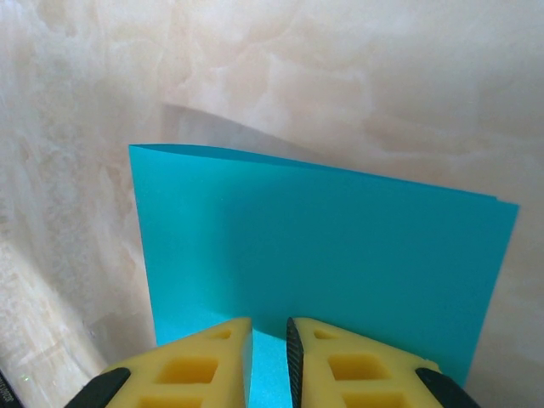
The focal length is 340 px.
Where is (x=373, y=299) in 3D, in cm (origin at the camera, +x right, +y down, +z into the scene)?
(2.3, 2.0, 7.4)

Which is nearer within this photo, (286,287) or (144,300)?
(286,287)

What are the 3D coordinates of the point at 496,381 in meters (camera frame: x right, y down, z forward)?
(0.044, 0.034, 0.065)

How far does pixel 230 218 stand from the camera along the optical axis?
89mm

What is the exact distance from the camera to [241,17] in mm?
84

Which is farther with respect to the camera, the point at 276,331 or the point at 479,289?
the point at 276,331

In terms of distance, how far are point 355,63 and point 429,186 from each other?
0.03m

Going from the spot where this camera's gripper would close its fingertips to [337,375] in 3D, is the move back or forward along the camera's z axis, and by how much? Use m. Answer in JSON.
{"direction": "back", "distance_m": 0.022}

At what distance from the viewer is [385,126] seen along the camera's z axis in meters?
0.07

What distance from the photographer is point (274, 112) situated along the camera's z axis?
0.08 m

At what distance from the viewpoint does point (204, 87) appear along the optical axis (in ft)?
0.32

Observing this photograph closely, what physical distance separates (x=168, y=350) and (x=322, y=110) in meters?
0.06

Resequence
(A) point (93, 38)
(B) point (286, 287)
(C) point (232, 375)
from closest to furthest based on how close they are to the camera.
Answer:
(C) point (232, 375)
(B) point (286, 287)
(A) point (93, 38)

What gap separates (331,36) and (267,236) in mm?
48

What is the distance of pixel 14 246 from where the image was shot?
23.9cm

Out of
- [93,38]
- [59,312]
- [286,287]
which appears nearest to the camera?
[286,287]

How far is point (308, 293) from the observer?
0.08 meters

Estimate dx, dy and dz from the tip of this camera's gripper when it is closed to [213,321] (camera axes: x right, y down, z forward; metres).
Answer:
(-0.019, 0.000, 0.011)

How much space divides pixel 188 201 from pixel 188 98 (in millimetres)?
32

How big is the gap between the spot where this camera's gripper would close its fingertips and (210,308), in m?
0.02

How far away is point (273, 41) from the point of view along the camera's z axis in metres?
0.08

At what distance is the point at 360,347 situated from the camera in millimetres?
72

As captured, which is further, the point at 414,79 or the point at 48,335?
the point at 48,335

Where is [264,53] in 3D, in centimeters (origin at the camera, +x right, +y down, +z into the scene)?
(-0.2, -3.8, 8.2)

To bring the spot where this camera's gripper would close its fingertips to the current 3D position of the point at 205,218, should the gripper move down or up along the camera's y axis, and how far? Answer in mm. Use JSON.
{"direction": "up", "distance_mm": 32}

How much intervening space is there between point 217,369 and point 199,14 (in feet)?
0.29
